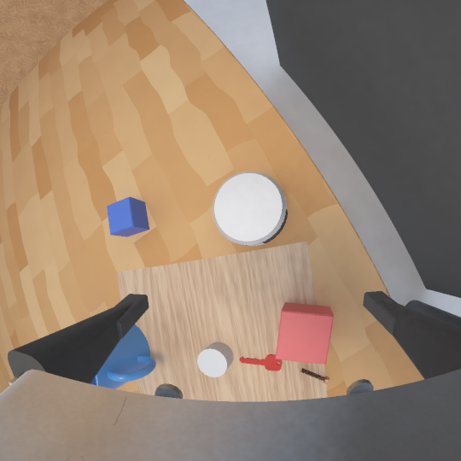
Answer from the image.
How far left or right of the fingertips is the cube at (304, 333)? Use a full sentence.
Measured left/right from the fingertips, the cube at (304, 333) sits 5.2 cm to the right.
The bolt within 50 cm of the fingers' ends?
Yes
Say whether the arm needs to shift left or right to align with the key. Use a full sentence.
The side of the gripper that the key is on is the right.
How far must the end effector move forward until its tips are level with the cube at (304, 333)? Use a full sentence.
Looking down the gripper's axis, the fingertips are behind the cube at (304, 333) by 13.1 cm.
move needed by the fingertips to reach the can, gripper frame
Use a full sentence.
The gripper-frame move from the fingertips to the can is 0.3 cm to the left, 3.2 cm up and 19.0 cm forward.
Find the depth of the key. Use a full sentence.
In camera coordinates, the key has a depth of 31.1 cm.
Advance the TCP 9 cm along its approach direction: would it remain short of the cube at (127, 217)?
Yes
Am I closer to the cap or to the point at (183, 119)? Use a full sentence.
Out of the cap and the point at (183, 119), the TCP is closer to the cap.
